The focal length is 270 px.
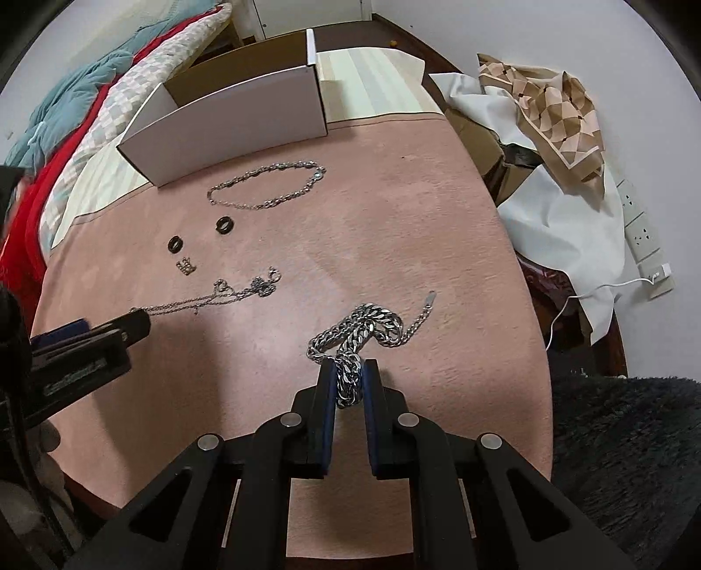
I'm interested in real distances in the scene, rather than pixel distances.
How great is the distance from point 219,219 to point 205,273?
4.3cm

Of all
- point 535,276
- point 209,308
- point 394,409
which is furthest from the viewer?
point 535,276

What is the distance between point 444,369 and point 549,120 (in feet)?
2.267

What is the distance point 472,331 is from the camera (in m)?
0.141

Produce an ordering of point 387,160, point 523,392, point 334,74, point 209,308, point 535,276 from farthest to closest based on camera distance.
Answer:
point 535,276 → point 334,74 → point 387,160 → point 209,308 → point 523,392

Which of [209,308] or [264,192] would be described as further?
[264,192]

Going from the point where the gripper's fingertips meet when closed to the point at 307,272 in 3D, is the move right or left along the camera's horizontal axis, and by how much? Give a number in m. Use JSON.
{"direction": "left", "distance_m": 0.026}

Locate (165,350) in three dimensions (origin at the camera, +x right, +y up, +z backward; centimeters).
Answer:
(-12.8, -3.7, -15.4)

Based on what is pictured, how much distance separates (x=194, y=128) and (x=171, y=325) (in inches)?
6.02

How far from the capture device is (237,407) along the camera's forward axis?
140mm

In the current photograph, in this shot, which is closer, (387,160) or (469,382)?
(469,382)

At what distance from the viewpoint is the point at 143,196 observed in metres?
0.206

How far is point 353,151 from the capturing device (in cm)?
18.8

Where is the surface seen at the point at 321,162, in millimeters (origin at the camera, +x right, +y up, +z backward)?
(-21, 104, -188)

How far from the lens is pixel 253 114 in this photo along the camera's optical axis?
0.161m

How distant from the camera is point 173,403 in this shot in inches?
5.61

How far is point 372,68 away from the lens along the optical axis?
0.774 ft

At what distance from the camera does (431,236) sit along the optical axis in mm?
161

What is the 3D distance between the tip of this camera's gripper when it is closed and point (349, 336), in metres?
0.023

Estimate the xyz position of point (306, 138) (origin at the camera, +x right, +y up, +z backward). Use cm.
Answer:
(-3.5, 13.3, -19.6)

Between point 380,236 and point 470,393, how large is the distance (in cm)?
10.7

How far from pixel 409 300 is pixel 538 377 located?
3.76 inches

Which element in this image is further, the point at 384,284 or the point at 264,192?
the point at 264,192

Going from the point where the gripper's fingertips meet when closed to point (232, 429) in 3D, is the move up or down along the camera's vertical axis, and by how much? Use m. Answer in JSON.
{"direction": "down", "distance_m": 0.042}

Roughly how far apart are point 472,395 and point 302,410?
0.320 feet

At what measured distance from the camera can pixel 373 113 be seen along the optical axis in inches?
8.00

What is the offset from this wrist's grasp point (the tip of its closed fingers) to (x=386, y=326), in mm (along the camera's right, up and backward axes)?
(20, 21, -18)
